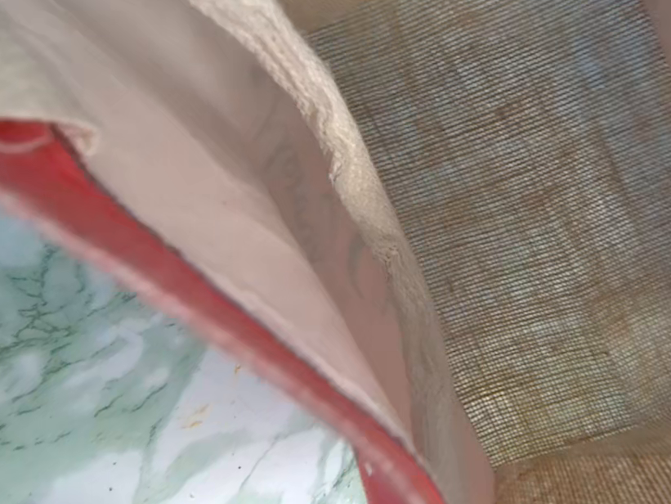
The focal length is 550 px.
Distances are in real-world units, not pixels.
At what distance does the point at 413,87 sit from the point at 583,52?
7.3 cm

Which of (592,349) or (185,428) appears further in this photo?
(185,428)

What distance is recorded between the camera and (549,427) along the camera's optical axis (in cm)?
22.9

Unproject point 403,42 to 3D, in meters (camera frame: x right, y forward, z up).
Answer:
(0.031, 0.232, 0.084)

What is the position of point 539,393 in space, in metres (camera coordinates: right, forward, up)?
(0.090, 0.229, -0.058)

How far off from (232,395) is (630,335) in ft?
0.59

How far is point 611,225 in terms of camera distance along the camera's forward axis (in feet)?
0.70

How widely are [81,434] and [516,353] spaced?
0.18 metres

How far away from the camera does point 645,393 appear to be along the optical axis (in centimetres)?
21.2

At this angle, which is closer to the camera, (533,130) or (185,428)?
(533,130)

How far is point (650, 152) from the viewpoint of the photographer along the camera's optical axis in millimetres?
205

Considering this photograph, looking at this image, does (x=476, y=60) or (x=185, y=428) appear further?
(x=185, y=428)

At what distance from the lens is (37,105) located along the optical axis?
2.48 inches

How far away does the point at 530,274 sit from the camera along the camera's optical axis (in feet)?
0.74

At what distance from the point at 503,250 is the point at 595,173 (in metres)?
0.05

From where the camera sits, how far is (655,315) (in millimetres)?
208

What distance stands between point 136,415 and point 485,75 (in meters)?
0.20

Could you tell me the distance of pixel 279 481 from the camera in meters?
0.27

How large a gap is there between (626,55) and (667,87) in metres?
0.02

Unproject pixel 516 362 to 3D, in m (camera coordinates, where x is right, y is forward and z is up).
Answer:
(0.080, 0.231, -0.045)

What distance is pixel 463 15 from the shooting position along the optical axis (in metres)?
0.22
